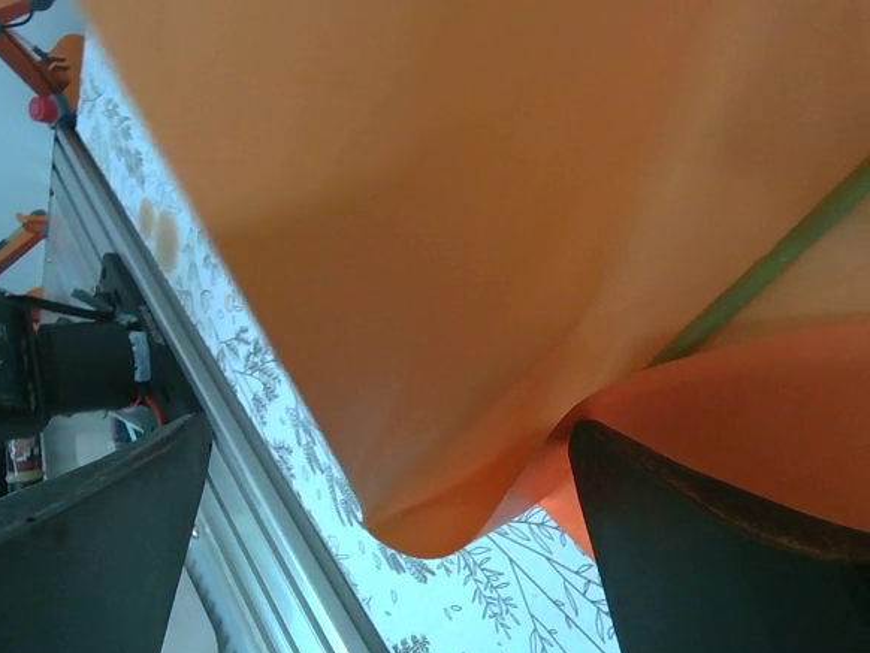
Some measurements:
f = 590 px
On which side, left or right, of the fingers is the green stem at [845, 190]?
right

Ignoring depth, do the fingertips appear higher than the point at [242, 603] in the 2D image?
yes

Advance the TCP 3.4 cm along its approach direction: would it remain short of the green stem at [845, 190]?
no

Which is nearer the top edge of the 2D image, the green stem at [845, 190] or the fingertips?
the green stem at [845, 190]

